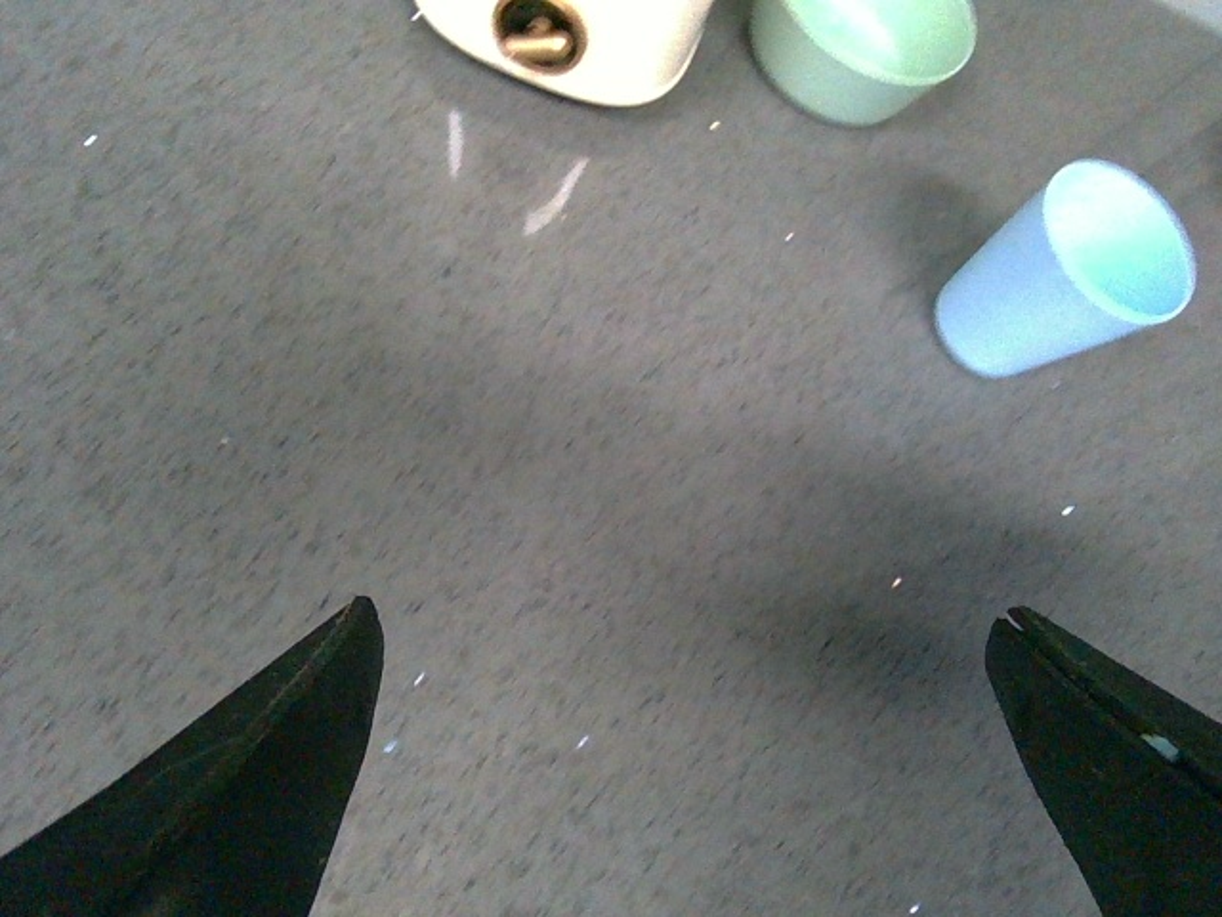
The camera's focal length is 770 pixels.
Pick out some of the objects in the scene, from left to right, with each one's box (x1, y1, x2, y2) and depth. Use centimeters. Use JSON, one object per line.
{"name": "light green cup", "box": [750, 0, 978, 126], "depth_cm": 35.5}
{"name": "light blue cup", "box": [936, 160, 1195, 378], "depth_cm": 34.9}

